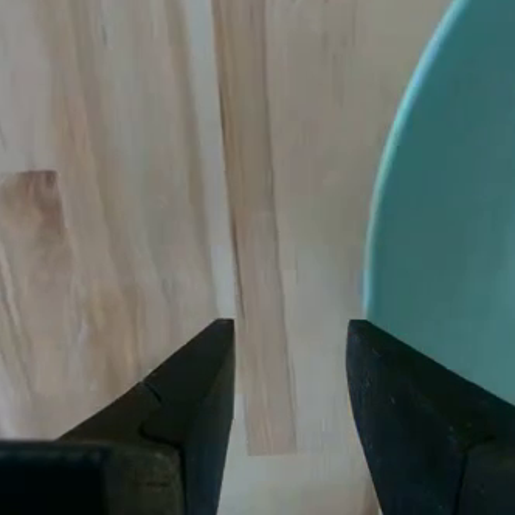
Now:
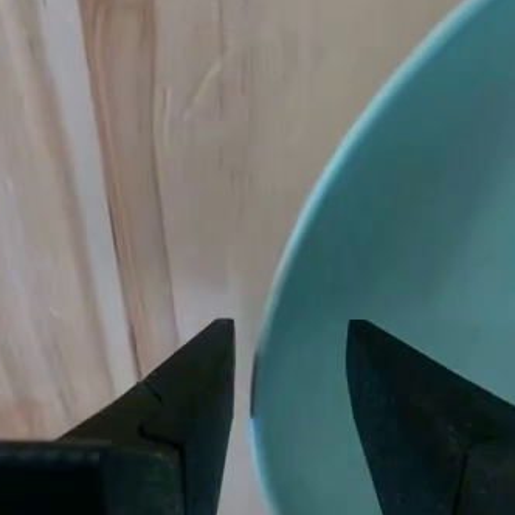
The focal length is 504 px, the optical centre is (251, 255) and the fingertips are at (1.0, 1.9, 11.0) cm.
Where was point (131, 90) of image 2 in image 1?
out of view
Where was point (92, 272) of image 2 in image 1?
[200, 159]
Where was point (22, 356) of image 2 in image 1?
[130, 243]
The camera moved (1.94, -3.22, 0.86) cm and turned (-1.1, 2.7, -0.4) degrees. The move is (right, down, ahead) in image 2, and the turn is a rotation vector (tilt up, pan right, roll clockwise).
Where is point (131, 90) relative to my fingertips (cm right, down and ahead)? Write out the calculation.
Same point in image 1: out of view, so can't triangulate
Depth by eye ≈ 10.7 cm
Right of the camera = (x - centre x) × depth / focal length = (131 - 251) × 10.7 / 504 = -2.5 cm
Down from the camera = (y - centre y) × depth / focal length = (90 - 255) × 10.7 / 504 = -3.5 cm
From the fingertips = (right, down, depth) - fingertips = (-2.5, -3.5, 10.7) - (1.0, 1.9, 11.0) = (-3.5, -5.4, -0.3) cm
Between the fingers? no
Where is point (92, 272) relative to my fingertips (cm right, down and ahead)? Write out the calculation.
Same point in image 1: (200, 159)
Lens distortion: small
Corrected for the turn = (200, 159) rotated by (1.1, -2.7, 0.4) degrees = (176, 148)
Parallax in y = 148 - 272 = -124 px
Pixels from centre = 148 - 255 = -107 px
Depth = (focal length × move down - pixels from centre × move ahead) / parallax = (504 × (-3.22) - (-107) × 0.86) / (-124) = (-1622.88 - (-92.02)) / (-124) = -1530.86 / (-124) = 12.3 cm
Right of the camera = (x - centre x) × depth / focal length = (92 - 251) × 12.3 / 504 = -3.9 cm
Down from the camera = (y - centre y) × depth / focal length = (272 - 255) × 12.3 / 504 = 0.4 cm
From the fingertips = (right, down, depth) - fingertips = (-3.9, 0.4, 12.3) - (1.0, 1.9, 11.0) = (-4.9, -1.5, 1.3) cm
Between the fingers? no
